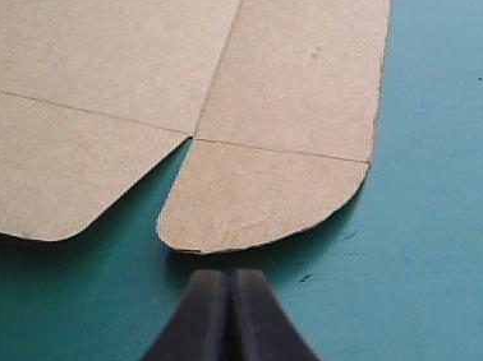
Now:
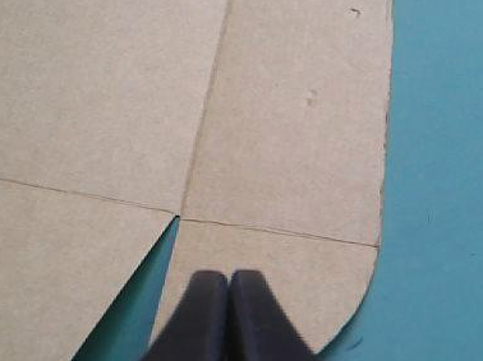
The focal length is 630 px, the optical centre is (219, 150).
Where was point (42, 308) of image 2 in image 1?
[67, 187]
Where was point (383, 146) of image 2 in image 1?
[377, 89]
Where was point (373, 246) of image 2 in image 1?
[365, 162]
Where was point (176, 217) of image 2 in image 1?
[190, 137]
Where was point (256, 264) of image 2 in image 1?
[259, 169]
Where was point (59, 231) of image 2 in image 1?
[86, 136]
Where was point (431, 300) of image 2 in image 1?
[415, 204]
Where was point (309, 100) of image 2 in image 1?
[313, 54]
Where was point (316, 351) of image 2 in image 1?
[309, 234]
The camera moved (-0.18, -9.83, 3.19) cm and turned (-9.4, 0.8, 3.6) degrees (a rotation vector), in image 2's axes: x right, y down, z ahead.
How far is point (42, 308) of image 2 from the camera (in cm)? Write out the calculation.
Same point in image 1: (67, 187)
Lens distortion: small
Corrected for the turn = (67, 187) rotated by (9.4, -0.8, -3.6) degrees = (57, 93)
Shift in y = 93 - 308 = -215 px
Pixels from centre = 93 - 150 = -57 px
Depth = (focal length * move down - pixels from centre * move ahead) / shift = (630 * (-9.83) - (-57) * 3.19) / (-215) = (-6192.9 - (-181.83)) / (-215) = -6011.07 / (-215) = 28.0 cm
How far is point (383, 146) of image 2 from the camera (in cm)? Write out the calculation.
Same point in image 1: (377, 89)
Lens distortion: small
Corrected for the turn = (377, 89) rotated by (9.4, -0.8, -3.6) degrees = (365, -27)
Shift in y = -27 - 146 = -173 px
Pixels from centre = -27 - 150 = -177 px
Depth = (focal length * move down - pixels from centre * move ahead) / shift = (630 * (-9.83) - (-177) * 3.19) / (-173) = (-6192.9 - (-564.63)) / (-173) = -5628.27 / (-173) = 32.5 cm
